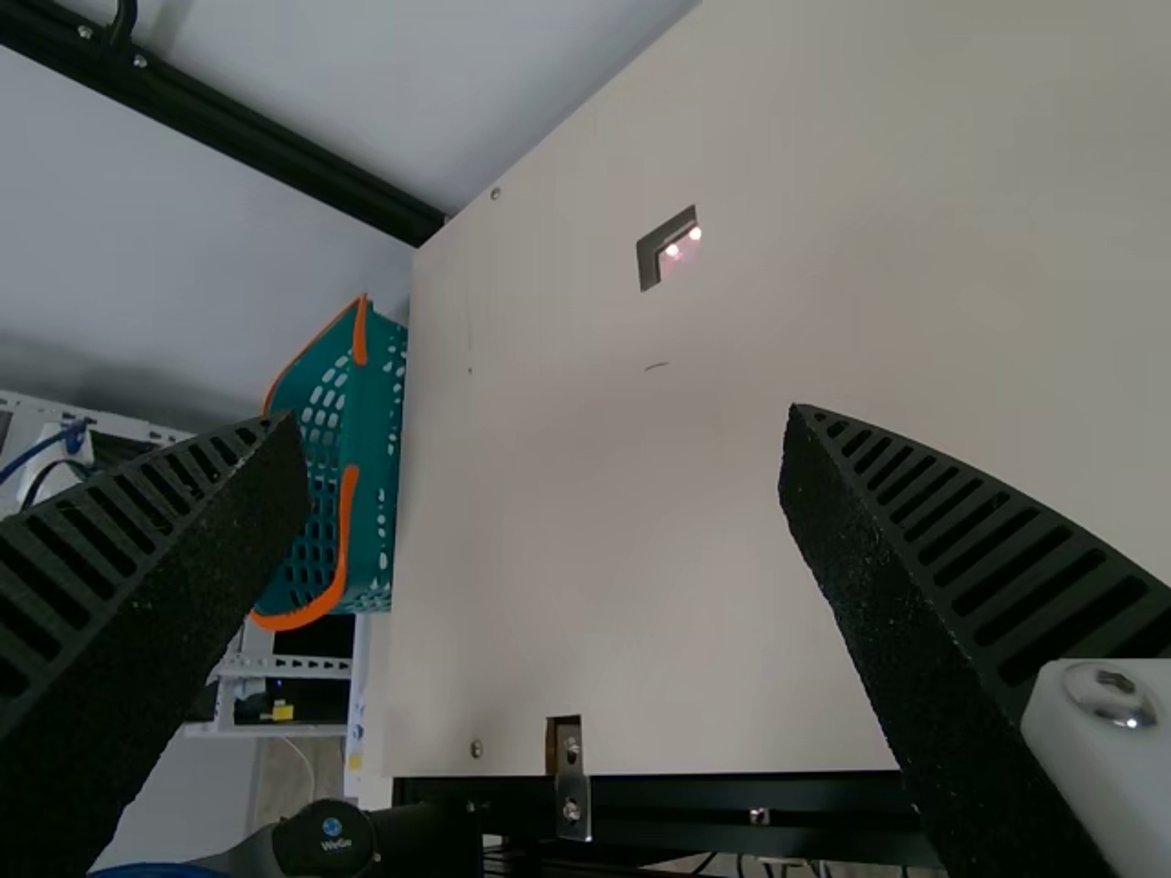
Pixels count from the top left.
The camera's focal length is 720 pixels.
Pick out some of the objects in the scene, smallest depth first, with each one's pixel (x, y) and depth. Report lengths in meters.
1. metal L-shaped bracket: [571, 781]; 0.507 m
2. teal plastic basket: [344, 390]; 0.795 m
3. white metal rack: [24, 419]; 1.103 m

